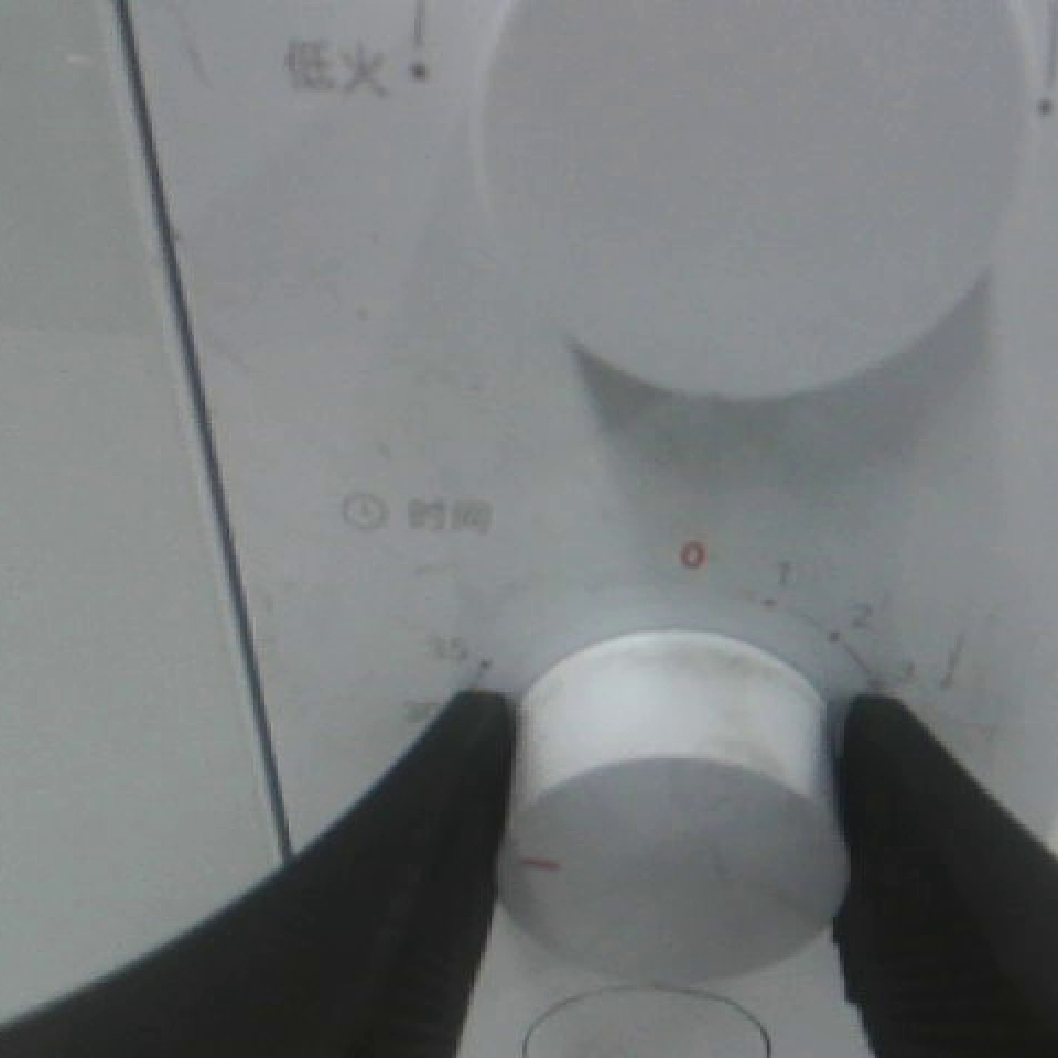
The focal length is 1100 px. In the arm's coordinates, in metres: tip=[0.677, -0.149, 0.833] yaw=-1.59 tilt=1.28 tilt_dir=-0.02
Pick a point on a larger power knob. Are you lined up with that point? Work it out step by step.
Larger power knob: pixel (739, 179)
Where the gripper would land if lowered straight down: (674, 774)
Error right in the image ≈ 0.004 m
Error up in the image ≈ -0.007 m, after correcting for the viewing angle (in raw pixels, the point is above the landing spot)
Image right, in the arm's axes = (cos(yaw), sin(yaw)) = (cos(-1.59), sin(-1.59)) = (-0.019, -1.000)
Image up, in the arm's axes = (-sin(yaw), cos(yaw)) = (1.000, -0.019)
Move = error right * image right + error up * image up = 0.004 * (-0.019, -1.000) + (-0.007) * (1.000, -0.019) = (-0.007, -0.004) m
New position = tip + move = (0.677, -0.149) + (-0.007, -0.004) = (0.670, -0.153) m
Length of the move = sqrt((-0.007)^2 + (-0.004)^2) = 0.008 m
Lined up (within 0.02 m)? 0.008 < 0.02, so yes
